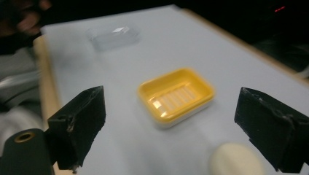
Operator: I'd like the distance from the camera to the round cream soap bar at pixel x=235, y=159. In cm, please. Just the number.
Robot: 20.4
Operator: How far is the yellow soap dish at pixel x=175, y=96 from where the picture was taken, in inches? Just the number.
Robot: 12.4
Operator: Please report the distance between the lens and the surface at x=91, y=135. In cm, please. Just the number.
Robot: 7.5
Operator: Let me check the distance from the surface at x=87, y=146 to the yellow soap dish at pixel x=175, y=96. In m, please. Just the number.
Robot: 0.255
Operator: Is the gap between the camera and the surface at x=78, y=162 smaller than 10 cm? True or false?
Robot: true
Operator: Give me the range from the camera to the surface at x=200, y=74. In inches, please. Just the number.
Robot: 15.1
